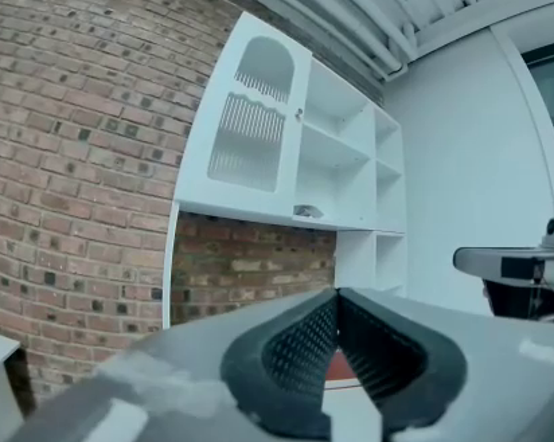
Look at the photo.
**Question:** Please estimate how far pixel (512, 102) lies from pixel (174, 202).
Options: 162.8 inches | 63.4 inches | 101.6 inches
**Answer:** 63.4 inches

**Question:** What's the camera depth reading for pixel (378, 46)?
Options: 35.8 inches | 61.9 inches
**Answer:** 35.8 inches

**Question:** camera distance: pixel (295, 242) less than pixel (174, 202)?
Options: No | Yes
**Answer:** No

**Question:** How far off is pixel (308, 105) from pixel (295, 242)?
Options: 26.5 inches | 41.6 inches
**Answer:** 26.5 inches

**Question:** How far does pixel (417, 281) lie from the point of view of this shot?
Options: 4.9 inches | 9.8 inches | 19.9 inches | 40.2 inches
**Answer:** 40.2 inches

**Question:** In three-dimensional space, how far apart are pixel (378, 46) and pixel (417, 281)?
Options: 61.6 inches | 32.9 inches
**Answer:** 61.6 inches

